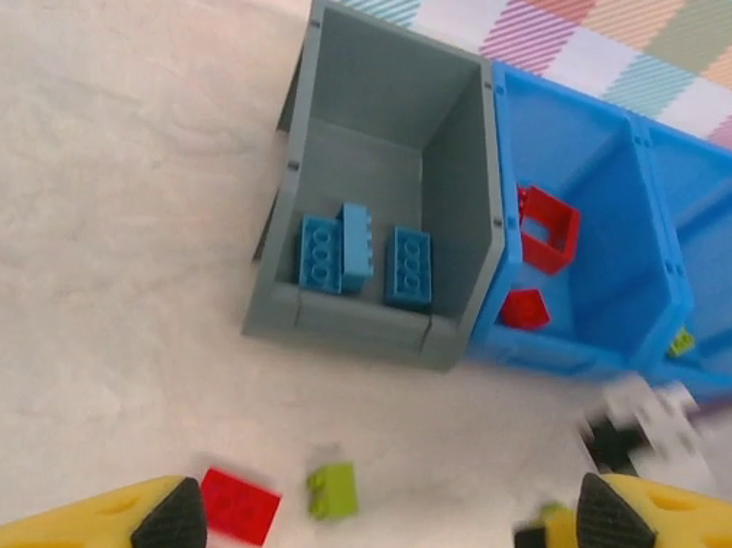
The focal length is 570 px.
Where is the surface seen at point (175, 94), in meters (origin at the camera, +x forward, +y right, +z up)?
(0.491, -0.161, 0.152)

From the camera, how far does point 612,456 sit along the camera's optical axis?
20.9cm

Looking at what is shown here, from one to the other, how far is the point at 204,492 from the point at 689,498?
0.999ft

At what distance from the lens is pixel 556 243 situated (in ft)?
1.774

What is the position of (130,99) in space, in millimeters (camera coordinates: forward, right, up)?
(473, -192, 143)

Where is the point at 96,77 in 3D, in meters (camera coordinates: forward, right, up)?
(0.471, -0.219, 0.160)

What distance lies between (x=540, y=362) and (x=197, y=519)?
386mm

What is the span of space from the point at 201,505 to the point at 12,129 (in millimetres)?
429

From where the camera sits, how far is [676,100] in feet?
2.325

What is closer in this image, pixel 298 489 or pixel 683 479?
pixel 683 479

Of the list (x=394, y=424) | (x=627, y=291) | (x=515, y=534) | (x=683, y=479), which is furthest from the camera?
(x=627, y=291)

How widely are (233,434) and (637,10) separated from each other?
601 millimetres

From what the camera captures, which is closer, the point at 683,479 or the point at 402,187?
the point at 683,479

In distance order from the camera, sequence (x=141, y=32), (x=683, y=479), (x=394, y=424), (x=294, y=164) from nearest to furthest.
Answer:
(x=683, y=479) → (x=294, y=164) → (x=394, y=424) → (x=141, y=32)

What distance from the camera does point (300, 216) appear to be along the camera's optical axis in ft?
1.542

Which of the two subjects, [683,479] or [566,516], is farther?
[566,516]

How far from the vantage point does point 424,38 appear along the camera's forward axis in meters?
0.456

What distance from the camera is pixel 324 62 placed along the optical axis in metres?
0.473

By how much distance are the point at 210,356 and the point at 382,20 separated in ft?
0.934

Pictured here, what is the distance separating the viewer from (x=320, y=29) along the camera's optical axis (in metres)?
0.414

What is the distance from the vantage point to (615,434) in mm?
208

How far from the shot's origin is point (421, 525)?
38.4 centimetres

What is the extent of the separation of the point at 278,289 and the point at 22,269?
0.563ft
